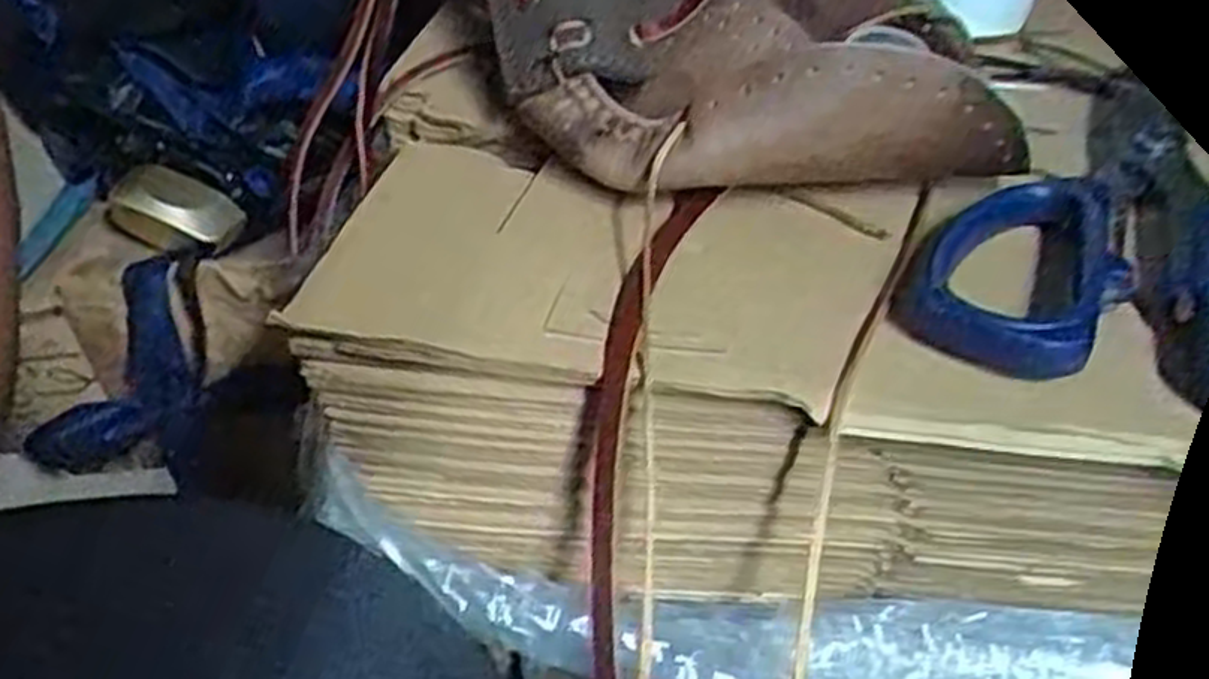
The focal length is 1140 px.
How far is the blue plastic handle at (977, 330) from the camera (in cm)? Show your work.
Endpoints: (896, 290), (1127, 290)
Real size ~ 5.0 cm
Size in the image = 1127 - 896 = 231 px
Distance = focal length * real size / size in the image = 1140 * 5.0 / 231 = 24.7 cm
